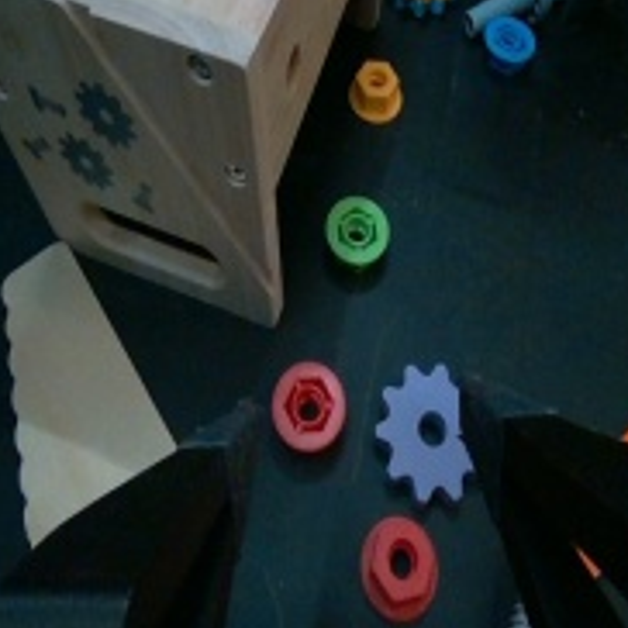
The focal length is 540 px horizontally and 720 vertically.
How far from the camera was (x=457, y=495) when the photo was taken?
220mm

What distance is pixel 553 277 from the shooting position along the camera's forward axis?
26.6 centimetres

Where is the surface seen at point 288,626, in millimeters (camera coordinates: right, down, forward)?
(-10, 91, 209)

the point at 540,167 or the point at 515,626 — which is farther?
the point at 540,167

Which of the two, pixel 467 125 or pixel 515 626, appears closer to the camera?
pixel 515 626

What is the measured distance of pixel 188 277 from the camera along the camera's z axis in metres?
0.25

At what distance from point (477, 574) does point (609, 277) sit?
0.445 feet

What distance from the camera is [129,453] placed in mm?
231

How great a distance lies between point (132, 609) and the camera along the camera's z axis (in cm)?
6.3

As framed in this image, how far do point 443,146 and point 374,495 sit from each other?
15.3 cm

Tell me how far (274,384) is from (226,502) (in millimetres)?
144

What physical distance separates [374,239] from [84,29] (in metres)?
0.14

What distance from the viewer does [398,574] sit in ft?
0.71

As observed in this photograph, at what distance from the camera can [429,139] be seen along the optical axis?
0.984 feet

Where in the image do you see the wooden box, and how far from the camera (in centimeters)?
[167,60], 16.4 centimeters

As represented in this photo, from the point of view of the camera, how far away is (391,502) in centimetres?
22.6

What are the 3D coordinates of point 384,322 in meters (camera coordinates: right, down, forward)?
(0.034, 0.003, 0.258)

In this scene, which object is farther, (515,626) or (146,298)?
(146,298)
